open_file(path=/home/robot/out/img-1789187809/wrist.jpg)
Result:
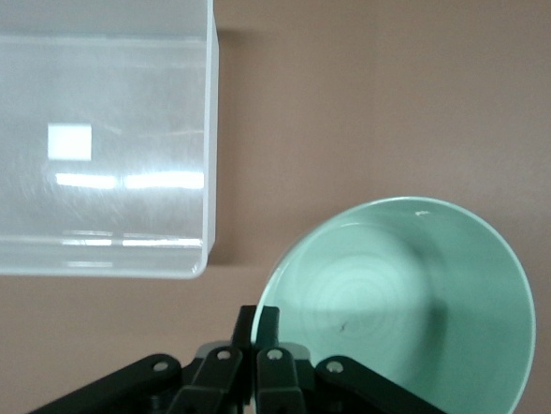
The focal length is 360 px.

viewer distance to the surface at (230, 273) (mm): 387
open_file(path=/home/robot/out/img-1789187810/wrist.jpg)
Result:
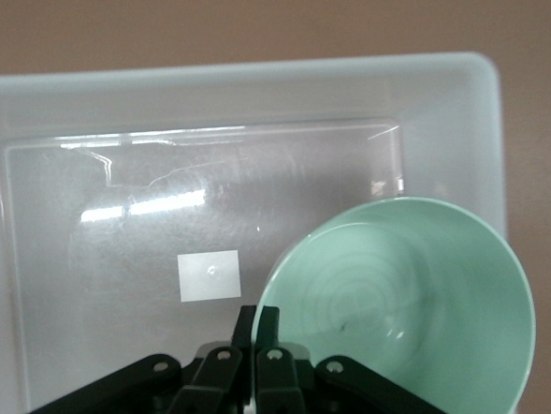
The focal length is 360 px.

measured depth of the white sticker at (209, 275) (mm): 280
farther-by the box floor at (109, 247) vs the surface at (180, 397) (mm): 185
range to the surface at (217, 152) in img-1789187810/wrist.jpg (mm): 278
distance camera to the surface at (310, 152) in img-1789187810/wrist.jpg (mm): 281
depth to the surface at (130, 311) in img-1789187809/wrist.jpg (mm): 387
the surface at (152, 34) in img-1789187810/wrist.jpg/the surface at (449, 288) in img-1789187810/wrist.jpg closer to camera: surface at (449, 288) in img-1789187810/wrist.jpg
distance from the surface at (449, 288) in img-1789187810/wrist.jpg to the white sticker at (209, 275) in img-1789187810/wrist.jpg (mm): 170
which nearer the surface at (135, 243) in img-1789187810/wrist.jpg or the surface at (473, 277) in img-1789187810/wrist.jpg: surface at (473, 277) in img-1789187810/wrist.jpg
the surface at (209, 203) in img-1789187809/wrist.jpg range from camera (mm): 321
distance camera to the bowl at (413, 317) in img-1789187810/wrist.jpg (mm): 197
